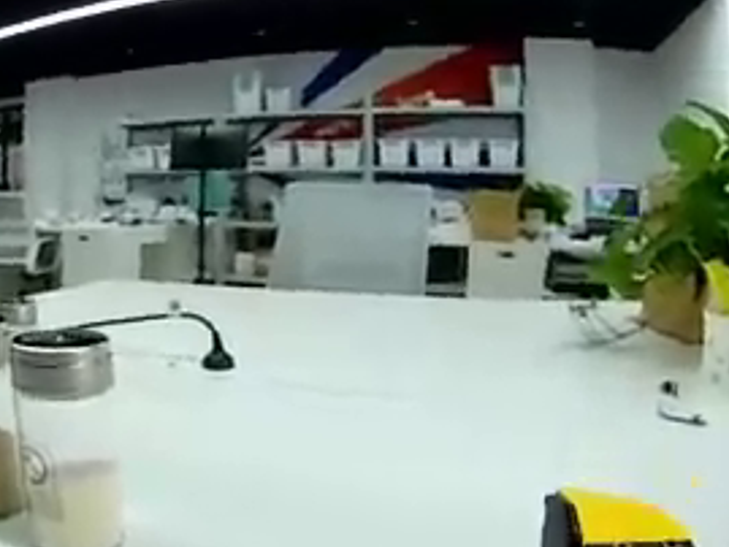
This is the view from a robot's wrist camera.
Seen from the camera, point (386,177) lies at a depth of 17.2 feet.
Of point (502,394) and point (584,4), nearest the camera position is point (502,394).
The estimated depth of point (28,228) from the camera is 10.9 feet.
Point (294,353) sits 2.4 feet from the camera.
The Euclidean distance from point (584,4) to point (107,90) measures 15.5 feet.
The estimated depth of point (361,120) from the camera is 17.4 feet.
